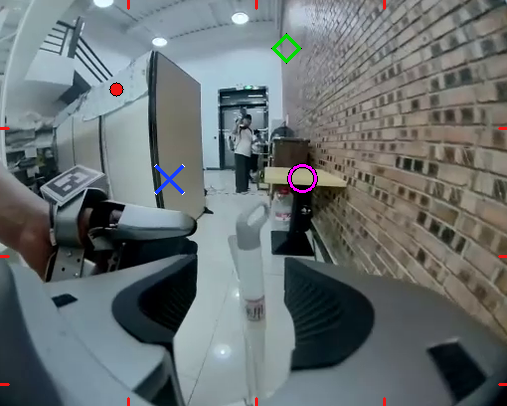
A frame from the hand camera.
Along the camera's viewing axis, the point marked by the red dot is 84.8 cm out.
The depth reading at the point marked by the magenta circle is 111.1 cm.
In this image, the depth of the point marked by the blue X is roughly 125.5 cm.
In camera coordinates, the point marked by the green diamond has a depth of 275.5 cm.
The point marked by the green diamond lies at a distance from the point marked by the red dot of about 423.5 cm.
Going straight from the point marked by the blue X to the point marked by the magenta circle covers 116.8 cm.
